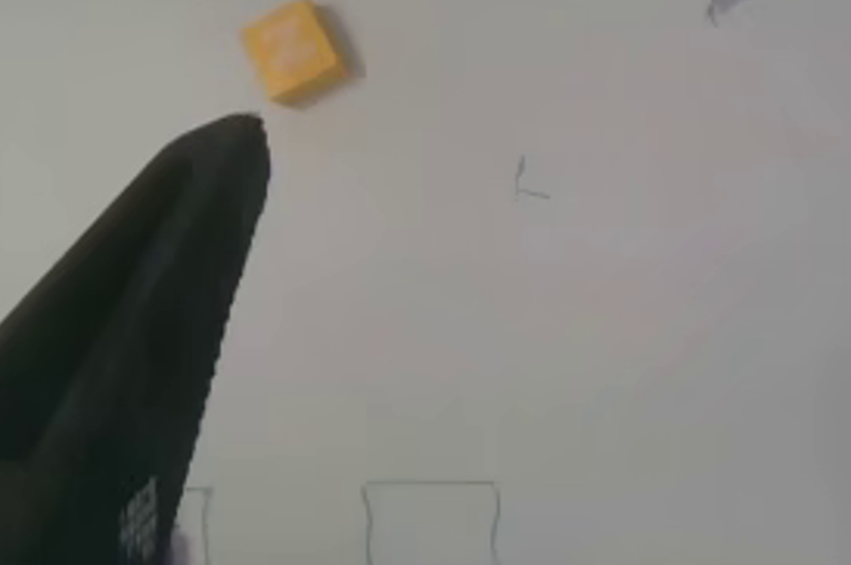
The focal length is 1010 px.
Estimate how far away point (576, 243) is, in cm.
37.4
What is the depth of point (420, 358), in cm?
37.4
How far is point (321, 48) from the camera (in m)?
0.369
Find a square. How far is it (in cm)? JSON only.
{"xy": [430, 516], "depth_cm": 37.0}
